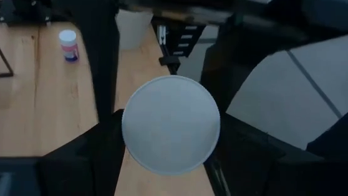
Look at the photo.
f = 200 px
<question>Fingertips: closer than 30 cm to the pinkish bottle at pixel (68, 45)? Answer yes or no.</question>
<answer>No</answer>
